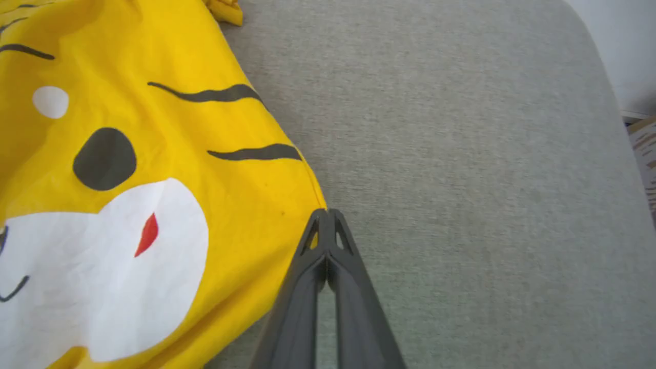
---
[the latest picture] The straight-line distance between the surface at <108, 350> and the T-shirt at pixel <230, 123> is 0.123 metres.
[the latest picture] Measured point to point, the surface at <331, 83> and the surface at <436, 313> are 0.160 metres apart.
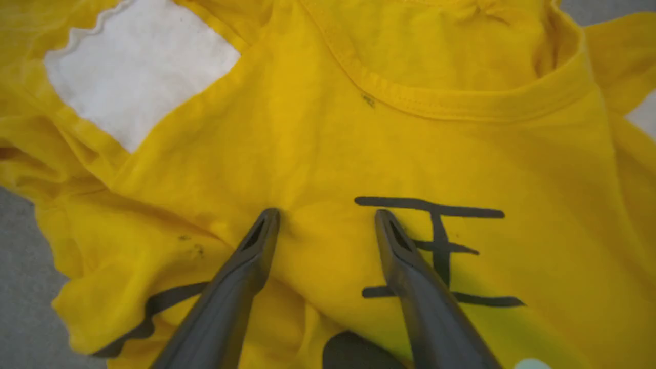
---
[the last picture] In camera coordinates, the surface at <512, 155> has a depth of 0.101 metres.
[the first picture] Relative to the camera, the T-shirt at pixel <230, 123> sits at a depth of 0.146 metres.
